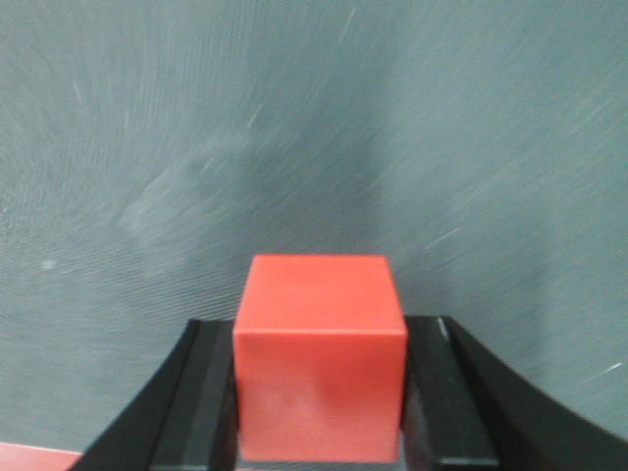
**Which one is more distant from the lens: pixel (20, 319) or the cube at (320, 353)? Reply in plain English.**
Pixel (20, 319) is the farther one.

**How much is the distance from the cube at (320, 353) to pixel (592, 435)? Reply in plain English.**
1.8 inches

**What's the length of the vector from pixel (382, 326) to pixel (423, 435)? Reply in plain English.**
The distance is about 0.9 inches.

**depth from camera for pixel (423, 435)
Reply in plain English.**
That's 3.7 inches.

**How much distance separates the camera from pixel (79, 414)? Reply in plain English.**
7.3 inches from the camera.

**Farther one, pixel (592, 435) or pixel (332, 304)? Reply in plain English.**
Pixel (332, 304) sits farther back.

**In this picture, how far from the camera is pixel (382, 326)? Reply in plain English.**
About 3.8 inches from the camera.

